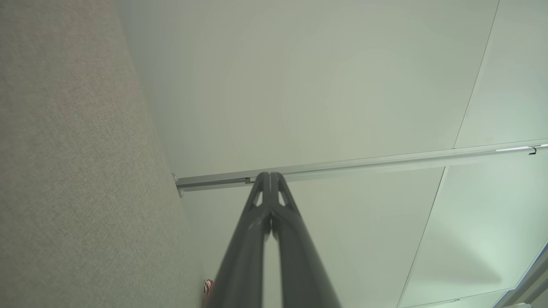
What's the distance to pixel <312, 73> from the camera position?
617 millimetres

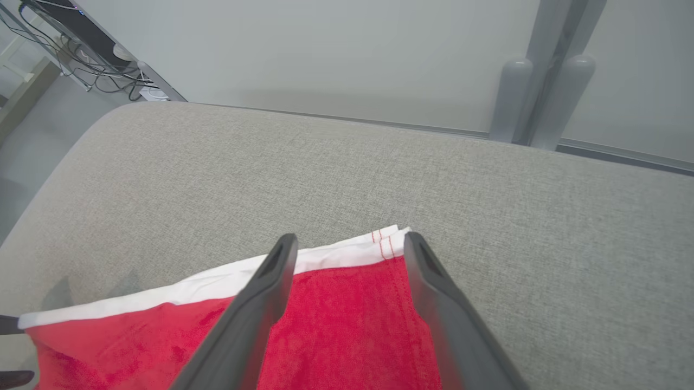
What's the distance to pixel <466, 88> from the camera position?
428 millimetres

